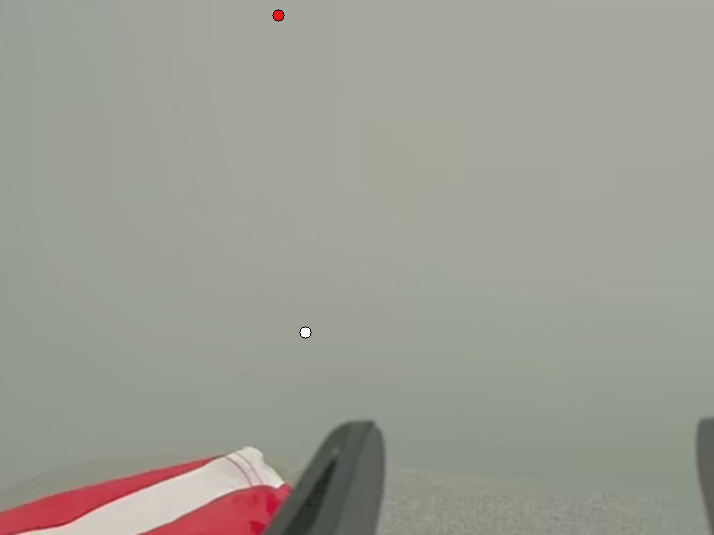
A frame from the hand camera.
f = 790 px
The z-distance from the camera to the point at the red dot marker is 70 centimetres.
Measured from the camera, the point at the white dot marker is 78 centimetres away.
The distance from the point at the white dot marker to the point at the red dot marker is 27 centimetres.
